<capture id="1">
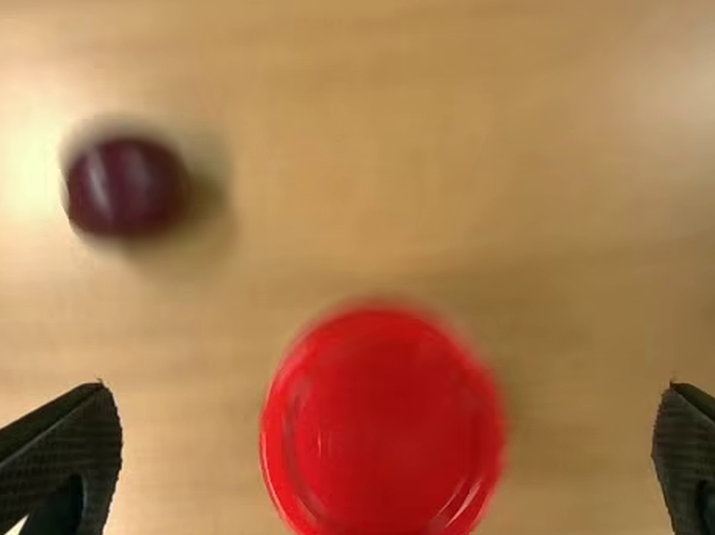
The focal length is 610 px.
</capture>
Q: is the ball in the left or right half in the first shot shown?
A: Left.
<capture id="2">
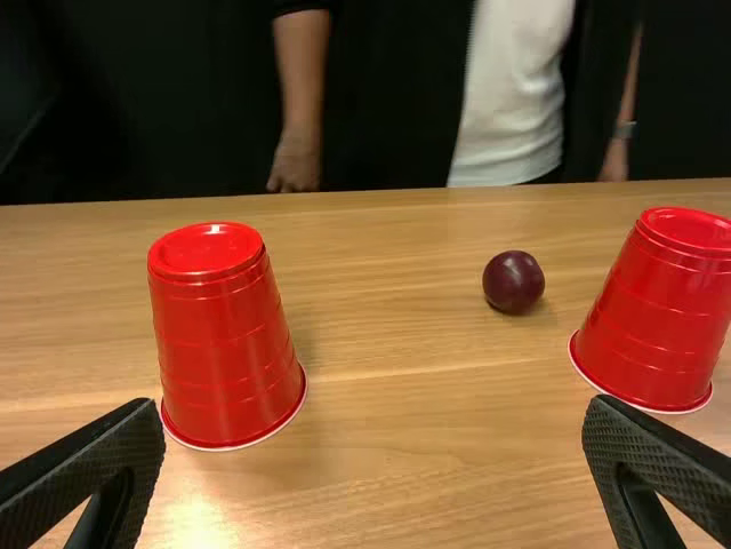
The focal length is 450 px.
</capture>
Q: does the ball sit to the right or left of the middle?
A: Right.
